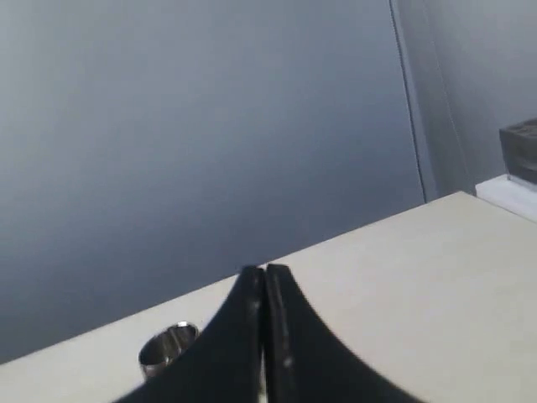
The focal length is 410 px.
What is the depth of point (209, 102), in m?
0.848
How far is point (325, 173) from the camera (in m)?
0.957
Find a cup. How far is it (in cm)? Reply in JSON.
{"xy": [169, 346], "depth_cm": 47.2}
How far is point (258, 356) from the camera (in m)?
0.074
